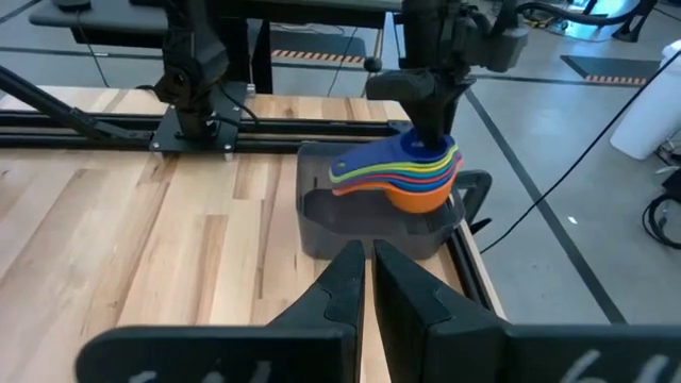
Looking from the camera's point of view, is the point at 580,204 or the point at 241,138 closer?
the point at 241,138

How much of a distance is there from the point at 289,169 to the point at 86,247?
28.2cm

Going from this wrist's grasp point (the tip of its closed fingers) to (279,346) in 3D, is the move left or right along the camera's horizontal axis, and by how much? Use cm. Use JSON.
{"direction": "left", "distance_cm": 1.6}

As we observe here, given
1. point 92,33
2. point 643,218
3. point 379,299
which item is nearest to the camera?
point 379,299

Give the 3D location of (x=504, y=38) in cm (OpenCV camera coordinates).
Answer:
(14.5, -13.4, 29.5)

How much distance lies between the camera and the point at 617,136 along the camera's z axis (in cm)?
226.0

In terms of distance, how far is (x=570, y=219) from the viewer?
68.43 inches

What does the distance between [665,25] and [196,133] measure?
19.585ft

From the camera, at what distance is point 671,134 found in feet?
6.837

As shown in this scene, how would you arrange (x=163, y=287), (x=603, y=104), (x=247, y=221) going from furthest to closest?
(x=603, y=104)
(x=247, y=221)
(x=163, y=287)

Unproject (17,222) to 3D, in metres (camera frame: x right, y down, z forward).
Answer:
(-0.403, 0.036, 0.429)

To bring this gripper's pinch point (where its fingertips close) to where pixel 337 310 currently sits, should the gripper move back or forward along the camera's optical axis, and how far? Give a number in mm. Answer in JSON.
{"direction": "back", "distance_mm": 47}

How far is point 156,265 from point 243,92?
14.51 inches

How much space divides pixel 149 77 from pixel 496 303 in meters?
2.497

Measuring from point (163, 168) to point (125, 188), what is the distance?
59mm

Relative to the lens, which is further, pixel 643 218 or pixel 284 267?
pixel 643 218

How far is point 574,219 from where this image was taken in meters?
1.740

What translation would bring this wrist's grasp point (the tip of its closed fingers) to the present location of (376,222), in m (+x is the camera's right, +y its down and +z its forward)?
(0.043, 0.021, 0.370)

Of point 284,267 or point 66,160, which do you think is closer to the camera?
point 284,267

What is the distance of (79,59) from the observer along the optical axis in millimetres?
2376

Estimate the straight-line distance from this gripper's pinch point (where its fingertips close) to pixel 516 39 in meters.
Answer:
0.276

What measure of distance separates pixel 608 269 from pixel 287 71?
2222mm

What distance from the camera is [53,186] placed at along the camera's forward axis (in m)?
0.475

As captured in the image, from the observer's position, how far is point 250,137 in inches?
22.43

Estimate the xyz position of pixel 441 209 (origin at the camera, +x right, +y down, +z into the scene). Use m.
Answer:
(0.130, 0.019, 0.431)

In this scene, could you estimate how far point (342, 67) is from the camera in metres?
2.597

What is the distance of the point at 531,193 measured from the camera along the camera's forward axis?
72.81 inches
